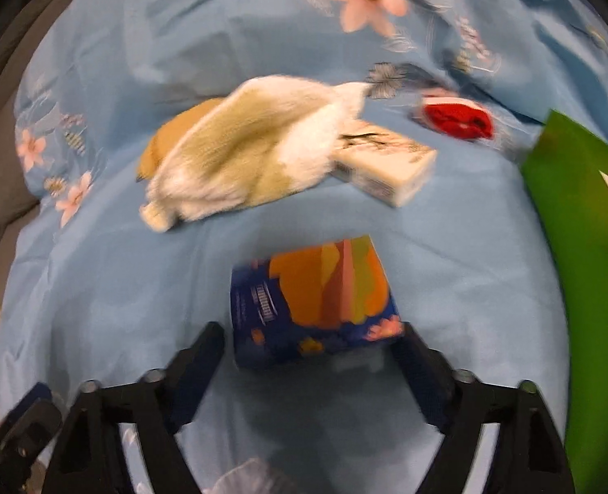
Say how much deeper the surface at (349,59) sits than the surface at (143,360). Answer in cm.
Around 7.5 cm deeper.
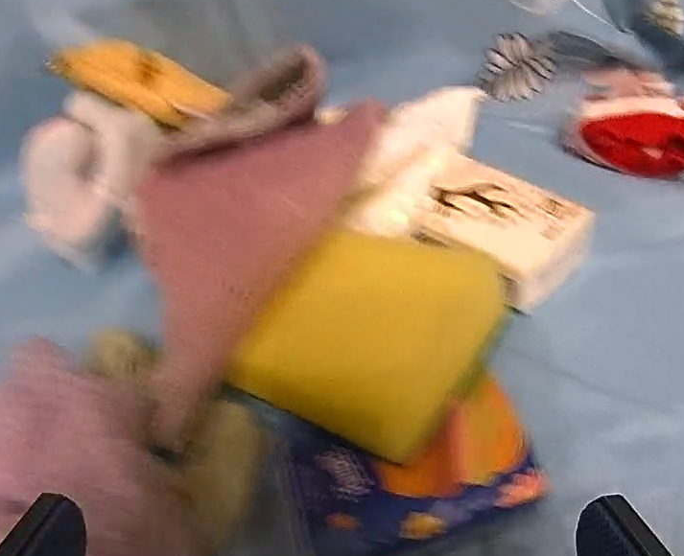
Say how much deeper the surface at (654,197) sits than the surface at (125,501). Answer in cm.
Around 9.4 cm deeper.
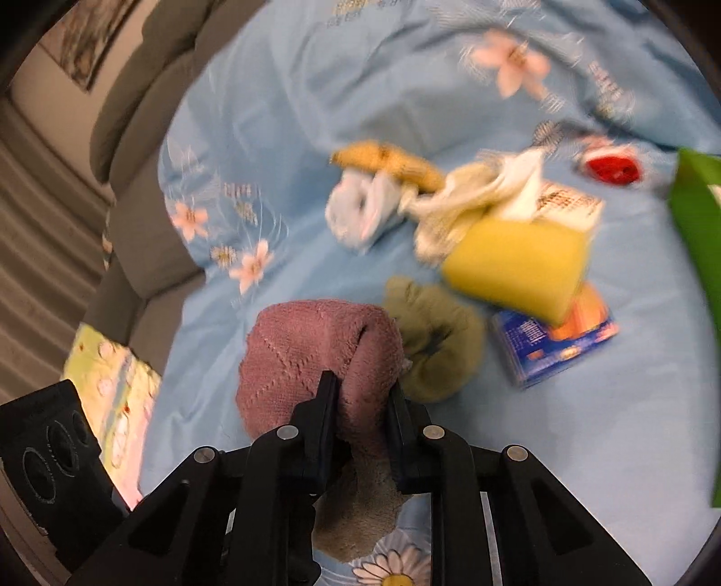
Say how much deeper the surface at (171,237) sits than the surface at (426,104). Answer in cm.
Around 27.4 cm deeper.
